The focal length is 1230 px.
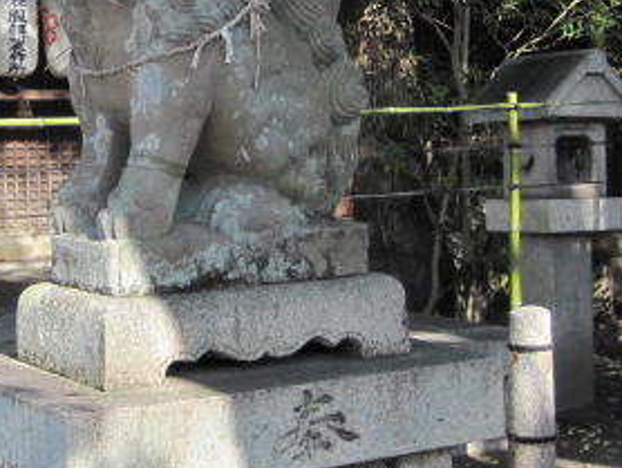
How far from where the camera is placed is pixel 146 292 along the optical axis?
341 cm

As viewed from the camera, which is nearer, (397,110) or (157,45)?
(157,45)

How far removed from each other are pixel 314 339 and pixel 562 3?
6435mm

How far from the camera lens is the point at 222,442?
327 centimetres

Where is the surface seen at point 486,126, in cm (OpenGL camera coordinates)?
(128, 79, -920)

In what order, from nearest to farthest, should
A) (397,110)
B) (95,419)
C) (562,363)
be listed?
(95,419) < (397,110) < (562,363)

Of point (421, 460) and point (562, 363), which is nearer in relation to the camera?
point (421, 460)

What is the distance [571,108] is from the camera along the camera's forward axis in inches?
322

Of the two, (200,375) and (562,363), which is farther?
(562,363)

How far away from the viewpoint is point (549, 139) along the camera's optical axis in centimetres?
831

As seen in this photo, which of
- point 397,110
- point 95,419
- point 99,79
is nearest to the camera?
point 95,419

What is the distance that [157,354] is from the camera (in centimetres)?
337

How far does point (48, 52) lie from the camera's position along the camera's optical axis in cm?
1066

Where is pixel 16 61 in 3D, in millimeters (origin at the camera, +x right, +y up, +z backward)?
(-2508, 1463, -10273)

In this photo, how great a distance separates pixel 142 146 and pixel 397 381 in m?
0.99

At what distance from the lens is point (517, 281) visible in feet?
24.0

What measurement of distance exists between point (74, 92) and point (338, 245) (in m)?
0.93

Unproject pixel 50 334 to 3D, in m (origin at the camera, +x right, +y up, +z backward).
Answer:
(-0.76, -0.30, -3.58)

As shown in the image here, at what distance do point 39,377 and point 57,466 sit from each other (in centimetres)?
50

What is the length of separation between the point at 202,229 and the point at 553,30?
7.45 m

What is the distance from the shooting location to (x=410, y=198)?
9323 millimetres

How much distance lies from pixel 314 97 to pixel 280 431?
1.03 metres

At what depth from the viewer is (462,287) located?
9.36 metres
